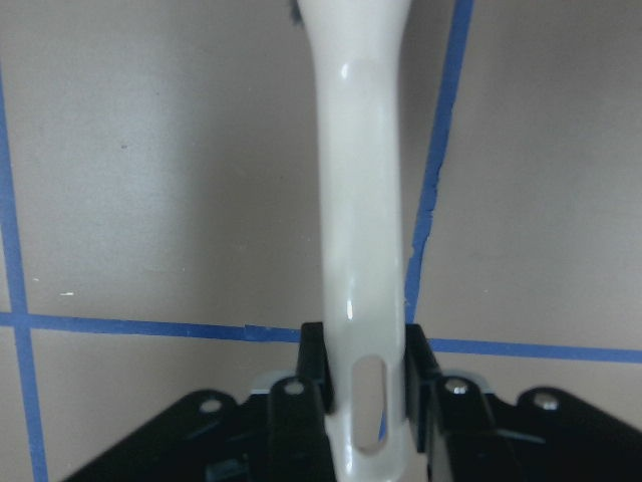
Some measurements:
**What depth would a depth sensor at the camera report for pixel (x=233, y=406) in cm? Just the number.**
10.7

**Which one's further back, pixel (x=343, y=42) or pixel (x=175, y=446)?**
pixel (x=343, y=42)

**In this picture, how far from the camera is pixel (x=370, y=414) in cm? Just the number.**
13.5

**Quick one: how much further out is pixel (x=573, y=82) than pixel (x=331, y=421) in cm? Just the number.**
12.4

